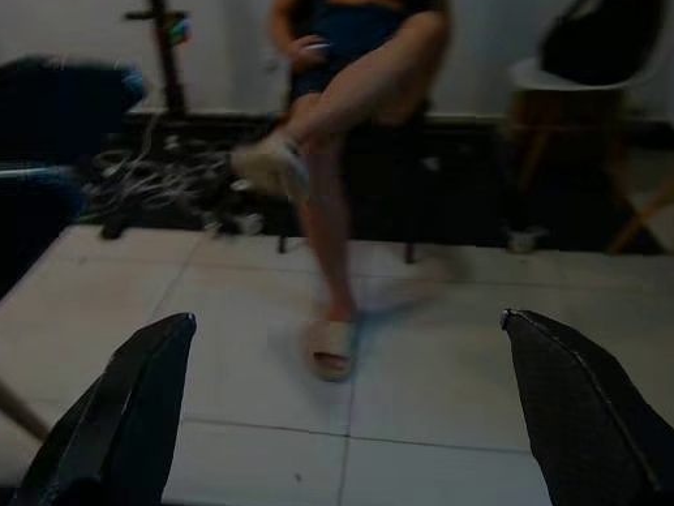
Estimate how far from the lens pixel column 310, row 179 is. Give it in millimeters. 1099
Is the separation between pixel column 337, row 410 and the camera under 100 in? Yes
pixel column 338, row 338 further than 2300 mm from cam No
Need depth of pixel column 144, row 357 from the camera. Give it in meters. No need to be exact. 0.08
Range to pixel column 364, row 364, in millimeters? 1202
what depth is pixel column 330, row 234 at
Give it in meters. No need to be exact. 1.18
